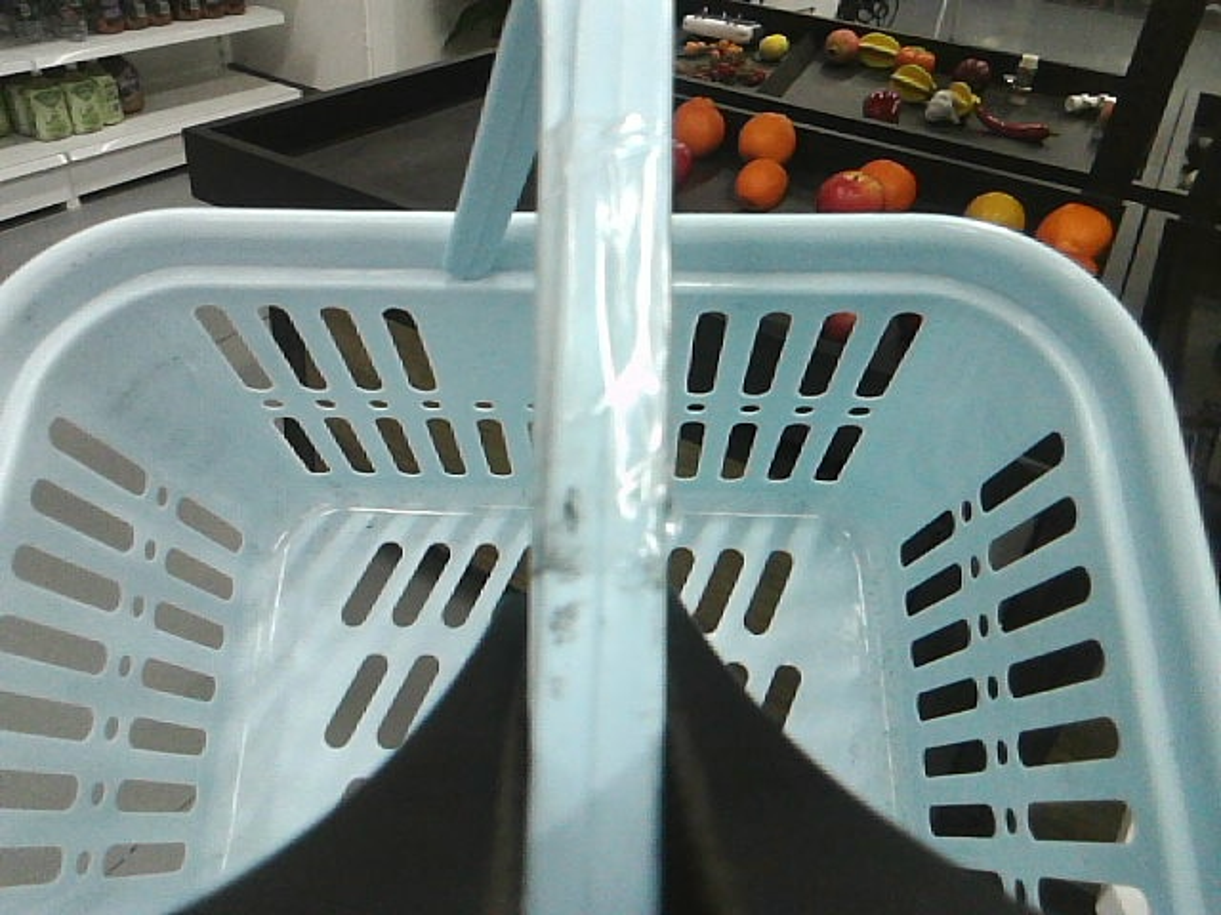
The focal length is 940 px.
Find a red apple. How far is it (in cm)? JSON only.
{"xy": [851, 191], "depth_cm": 132.1}
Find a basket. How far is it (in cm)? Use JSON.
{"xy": [859, 239], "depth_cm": 22.4}
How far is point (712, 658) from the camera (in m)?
0.095
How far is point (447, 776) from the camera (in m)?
0.078
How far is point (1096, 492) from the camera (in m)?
0.209
